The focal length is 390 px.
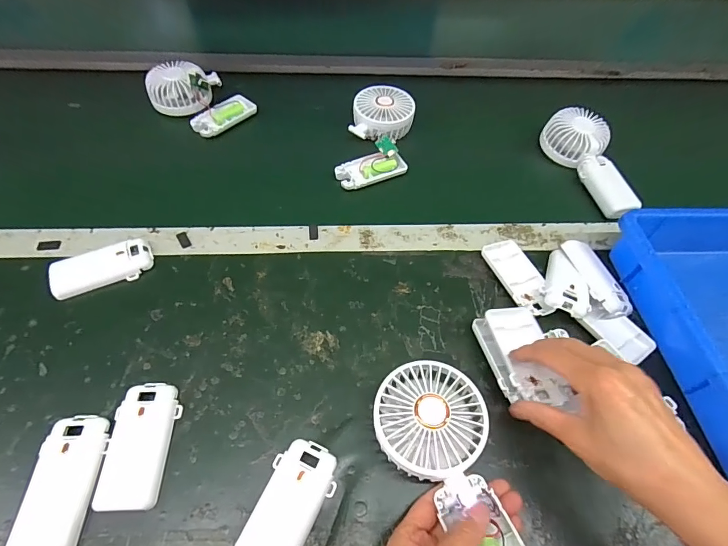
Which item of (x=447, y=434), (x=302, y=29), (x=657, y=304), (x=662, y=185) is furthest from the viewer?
(x=302, y=29)

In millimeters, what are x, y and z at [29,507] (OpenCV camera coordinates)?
(-243, 171, 284)

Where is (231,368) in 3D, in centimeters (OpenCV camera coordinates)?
(-12.2, 8.8, 35.9)

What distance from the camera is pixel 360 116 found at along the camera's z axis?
1.851 feet

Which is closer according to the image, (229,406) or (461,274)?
(229,406)

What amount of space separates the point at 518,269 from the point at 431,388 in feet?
0.61

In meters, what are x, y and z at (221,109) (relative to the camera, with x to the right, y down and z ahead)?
(-0.218, -0.250, 0.597)

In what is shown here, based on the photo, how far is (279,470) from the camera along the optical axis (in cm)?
30.4

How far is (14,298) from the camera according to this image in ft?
1.28

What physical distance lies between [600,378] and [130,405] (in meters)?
0.36

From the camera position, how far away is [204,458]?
0.32 meters

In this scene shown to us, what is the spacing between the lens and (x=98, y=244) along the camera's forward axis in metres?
0.43

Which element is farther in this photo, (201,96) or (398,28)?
(398,28)

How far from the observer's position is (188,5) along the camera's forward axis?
1.01 metres

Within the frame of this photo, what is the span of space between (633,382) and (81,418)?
1.355ft

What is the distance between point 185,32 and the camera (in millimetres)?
1060

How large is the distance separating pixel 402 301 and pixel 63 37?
1.31 m

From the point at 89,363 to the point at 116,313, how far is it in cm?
5.3

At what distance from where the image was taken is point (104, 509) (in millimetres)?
289

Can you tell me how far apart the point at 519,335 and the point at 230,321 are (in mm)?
276

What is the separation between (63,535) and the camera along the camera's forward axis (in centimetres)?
27.8

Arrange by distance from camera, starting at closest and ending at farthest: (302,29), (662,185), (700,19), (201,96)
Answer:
(201,96), (662,185), (302,29), (700,19)

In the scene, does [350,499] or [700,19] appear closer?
[350,499]
